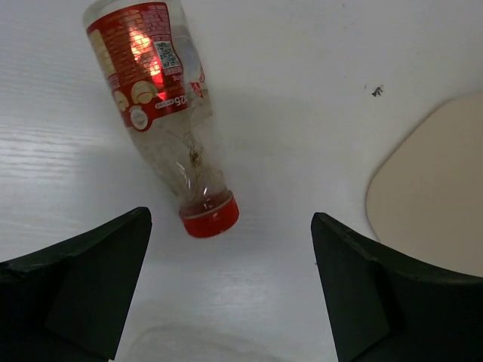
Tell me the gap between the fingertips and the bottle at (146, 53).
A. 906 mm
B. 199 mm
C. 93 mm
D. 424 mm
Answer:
C
